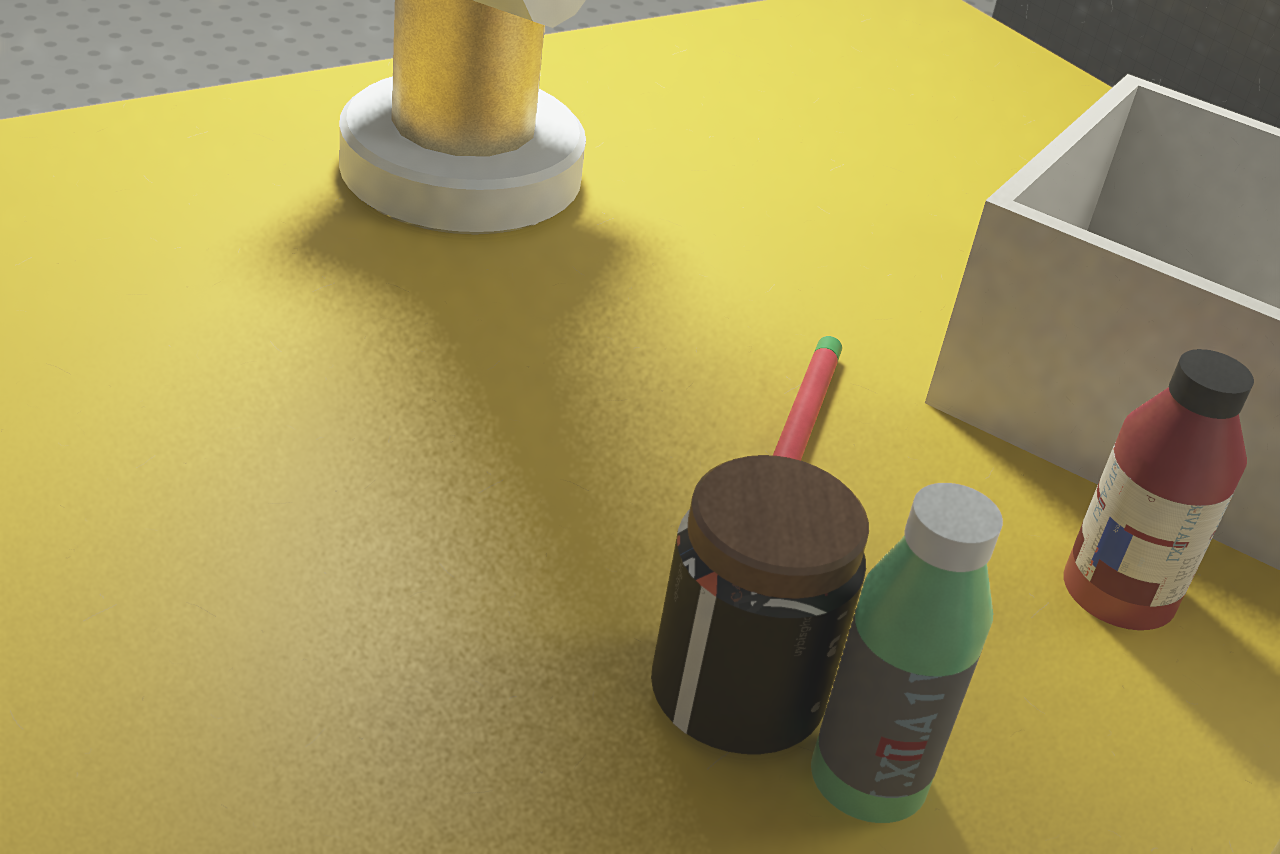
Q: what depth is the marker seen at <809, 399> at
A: 29.8in
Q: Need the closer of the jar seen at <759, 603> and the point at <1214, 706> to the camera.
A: the jar seen at <759, 603>
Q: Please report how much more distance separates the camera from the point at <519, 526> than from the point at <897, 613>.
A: 6.3in
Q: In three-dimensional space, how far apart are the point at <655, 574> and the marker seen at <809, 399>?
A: 5.7in
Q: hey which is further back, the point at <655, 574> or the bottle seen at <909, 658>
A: the point at <655, 574>
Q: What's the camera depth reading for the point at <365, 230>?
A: 33.6in
